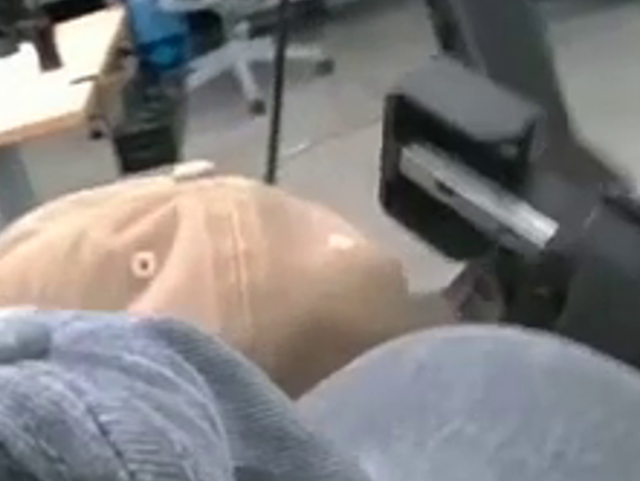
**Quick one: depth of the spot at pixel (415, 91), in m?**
0.241 m

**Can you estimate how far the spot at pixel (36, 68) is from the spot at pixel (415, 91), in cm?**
176.6 cm

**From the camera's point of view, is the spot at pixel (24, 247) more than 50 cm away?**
No

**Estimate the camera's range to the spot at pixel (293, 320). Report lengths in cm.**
24.6 cm

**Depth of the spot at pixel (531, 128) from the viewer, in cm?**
23.7 cm

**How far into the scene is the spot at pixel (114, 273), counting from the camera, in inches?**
10.7 in

